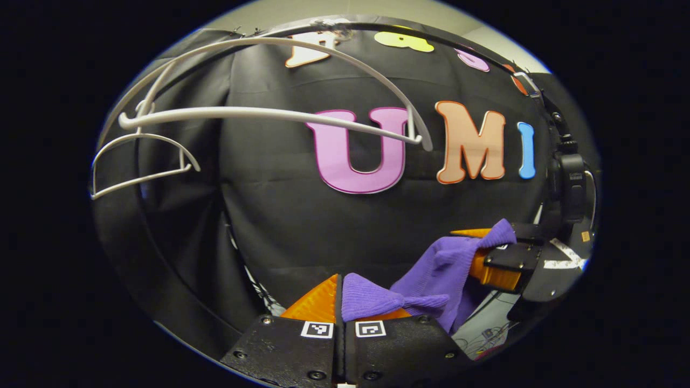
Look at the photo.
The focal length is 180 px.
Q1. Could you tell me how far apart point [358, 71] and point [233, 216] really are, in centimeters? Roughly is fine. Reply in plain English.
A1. Straight-line distance, point [358, 71] to point [233, 216]: 67 centimeters.

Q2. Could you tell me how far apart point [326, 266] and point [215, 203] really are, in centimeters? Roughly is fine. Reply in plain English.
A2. Straight-line distance, point [326, 266] to point [215, 203]: 45 centimeters.

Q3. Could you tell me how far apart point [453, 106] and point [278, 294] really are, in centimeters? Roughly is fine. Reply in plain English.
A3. Straight-line distance, point [453, 106] to point [278, 294]: 98 centimeters.

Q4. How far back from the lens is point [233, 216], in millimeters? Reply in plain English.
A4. Point [233, 216] sits 494 millimeters from the camera.

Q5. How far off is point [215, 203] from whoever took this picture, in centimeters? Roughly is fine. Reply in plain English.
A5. Point [215, 203] is at a depth of 46 centimeters.

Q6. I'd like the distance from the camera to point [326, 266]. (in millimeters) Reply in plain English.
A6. Along the camera's viewing axis, point [326, 266] is 541 millimeters out.

